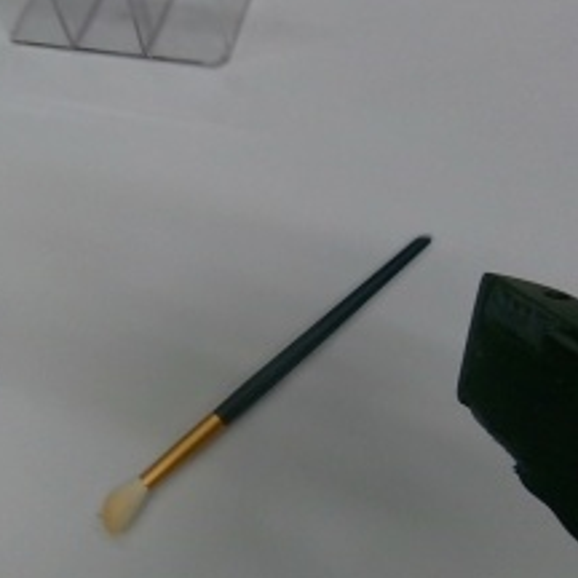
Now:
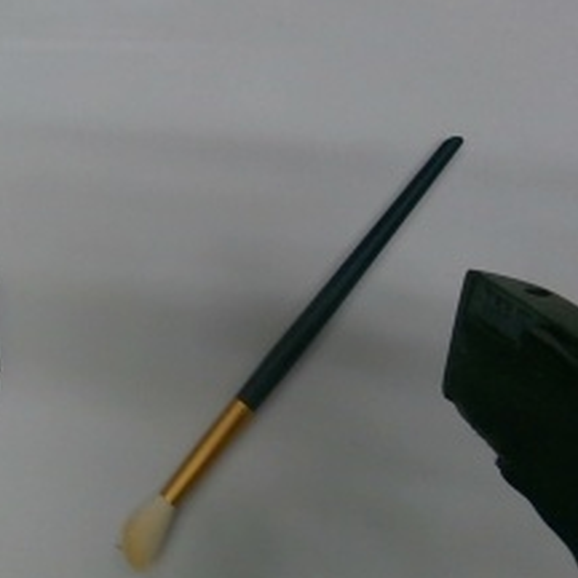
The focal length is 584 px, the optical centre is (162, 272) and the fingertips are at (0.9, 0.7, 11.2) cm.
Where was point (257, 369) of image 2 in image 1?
[234, 393]
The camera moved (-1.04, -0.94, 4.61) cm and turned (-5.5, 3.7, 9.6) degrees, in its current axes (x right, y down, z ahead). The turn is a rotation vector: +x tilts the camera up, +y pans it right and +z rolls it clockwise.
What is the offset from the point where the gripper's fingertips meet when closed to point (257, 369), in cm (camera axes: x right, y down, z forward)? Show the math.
In image 1: (234, 393)
Lens distortion: small
Without the rotation = (234, 393) rotated by (5.5, -3.7, -9.6) degrees = (209, 325)
Disparity in x = 209 − 257 = -48 px
Pixels from centre = 209 − 162 = 47 px
Depth = (focal length × move right − pixels from centre × move ahead) ÷ disparity = (584 × (-1.04) − 47 × 4.61) ÷ (-48) = (-607.36 − 216.67) ÷ (-48) = -824.03 ÷ (-48) = 17.2 cm
Right of the camera = (x − centre x) × depth ÷ focal length = (257 − 162) × 17.2 ÷ 584 = 2.8 cm
Down from the camera = (y − centre y) × depth ÷ focal length = (369 − 272) × 17.2 ÷ 584 = 2.9 cm
Offset = (right, down, depth) − fingertips = (2.8, 2.9, 17.2) − (0.9, 0.7, 11.2) = (1.9, 2.2, 6.0) cm
Between the fingers? no
